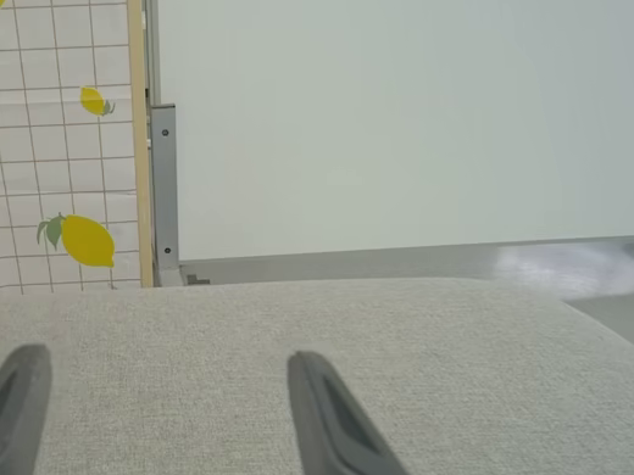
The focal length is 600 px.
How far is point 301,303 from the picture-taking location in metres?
0.436

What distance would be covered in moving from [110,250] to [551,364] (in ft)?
2.244

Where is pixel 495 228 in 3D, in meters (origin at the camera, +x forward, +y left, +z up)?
(1.316, -0.336, 0.011)

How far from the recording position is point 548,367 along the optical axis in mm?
402

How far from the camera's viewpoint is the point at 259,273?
3.970 ft

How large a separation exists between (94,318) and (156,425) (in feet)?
0.427

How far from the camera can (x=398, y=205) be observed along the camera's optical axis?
123.4cm

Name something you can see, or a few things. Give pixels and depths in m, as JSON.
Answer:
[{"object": "whiteboard", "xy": [465, 55], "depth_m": 1.156}]

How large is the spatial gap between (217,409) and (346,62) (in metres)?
0.886

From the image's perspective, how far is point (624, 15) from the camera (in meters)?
1.211

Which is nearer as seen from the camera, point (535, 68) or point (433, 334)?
point (433, 334)

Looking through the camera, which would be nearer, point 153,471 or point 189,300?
point 153,471

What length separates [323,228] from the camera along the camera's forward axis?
47.54 inches

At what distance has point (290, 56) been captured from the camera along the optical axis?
1064 millimetres

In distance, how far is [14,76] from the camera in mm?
778

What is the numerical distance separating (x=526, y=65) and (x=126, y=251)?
2.492 feet

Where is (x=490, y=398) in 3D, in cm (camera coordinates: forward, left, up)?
(35.4, -9.2, -8.9)

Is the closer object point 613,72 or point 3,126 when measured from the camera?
point 3,126
